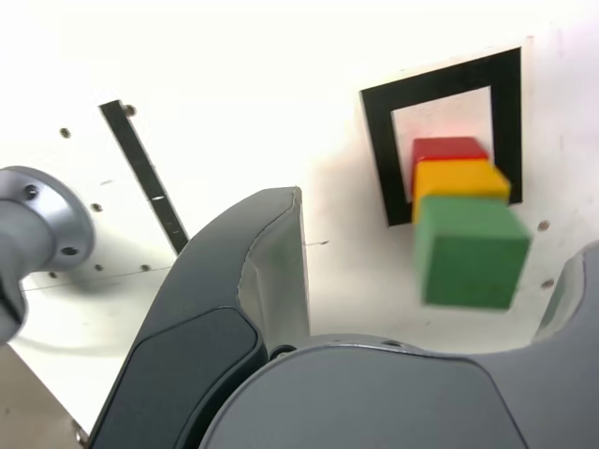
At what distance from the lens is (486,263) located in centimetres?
15.9

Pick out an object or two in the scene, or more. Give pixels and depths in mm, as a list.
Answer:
- green cube (468, 252): 158 mm

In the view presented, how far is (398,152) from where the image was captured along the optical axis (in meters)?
0.260

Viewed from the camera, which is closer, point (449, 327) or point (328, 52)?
point (328, 52)

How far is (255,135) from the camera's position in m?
0.269

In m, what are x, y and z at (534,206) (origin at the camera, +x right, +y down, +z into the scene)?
(0.174, -0.014, 0.264)

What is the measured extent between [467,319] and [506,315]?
3.2 cm

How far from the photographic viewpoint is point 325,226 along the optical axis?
0.298 metres

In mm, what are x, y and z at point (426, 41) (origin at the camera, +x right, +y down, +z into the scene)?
(80, -113, 224)

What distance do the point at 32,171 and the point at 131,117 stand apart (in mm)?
111

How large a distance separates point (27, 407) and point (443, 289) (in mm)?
2628

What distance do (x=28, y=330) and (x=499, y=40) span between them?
0.538 meters

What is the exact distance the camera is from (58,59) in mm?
262

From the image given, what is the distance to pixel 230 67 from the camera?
24.8 centimetres

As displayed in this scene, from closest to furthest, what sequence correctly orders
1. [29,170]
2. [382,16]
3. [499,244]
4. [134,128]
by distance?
[499,244]
[382,16]
[134,128]
[29,170]

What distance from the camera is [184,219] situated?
0.315 m

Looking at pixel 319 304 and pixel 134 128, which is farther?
pixel 319 304

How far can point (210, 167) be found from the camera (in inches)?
11.31
